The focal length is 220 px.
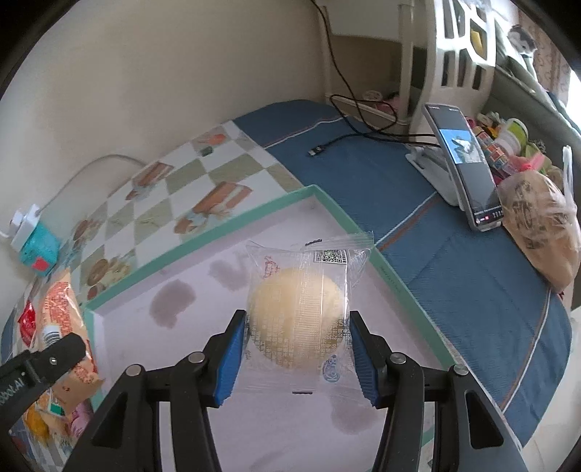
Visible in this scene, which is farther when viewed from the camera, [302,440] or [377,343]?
[302,440]

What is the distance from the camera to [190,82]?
11.35 inches

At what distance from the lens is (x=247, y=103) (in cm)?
38.6

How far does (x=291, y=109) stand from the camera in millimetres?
386

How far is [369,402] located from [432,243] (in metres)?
0.16

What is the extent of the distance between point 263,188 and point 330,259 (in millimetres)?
162

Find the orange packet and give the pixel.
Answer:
(62, 309)

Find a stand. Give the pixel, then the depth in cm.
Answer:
(431, 174), 24.3 cm

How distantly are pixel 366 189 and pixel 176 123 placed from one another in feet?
1.22

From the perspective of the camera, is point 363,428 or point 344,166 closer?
point 363,428

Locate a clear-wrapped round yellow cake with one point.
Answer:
(295,312)

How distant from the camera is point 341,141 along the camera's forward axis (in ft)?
0.99

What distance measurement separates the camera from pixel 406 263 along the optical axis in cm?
18.8

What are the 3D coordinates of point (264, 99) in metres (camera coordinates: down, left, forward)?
(-0.341, 0.065, 0.398)

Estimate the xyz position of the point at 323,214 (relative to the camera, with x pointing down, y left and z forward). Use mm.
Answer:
(-40, -29, 214)

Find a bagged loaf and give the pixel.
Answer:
[540,232]

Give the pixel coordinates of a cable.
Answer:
(317, 150)

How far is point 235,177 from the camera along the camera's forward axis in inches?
10.82

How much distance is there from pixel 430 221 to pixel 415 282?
0.08 meters

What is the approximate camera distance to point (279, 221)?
0.722 feet

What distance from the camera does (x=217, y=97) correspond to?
34.2cm

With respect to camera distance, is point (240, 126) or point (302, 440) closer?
point (302, 440)
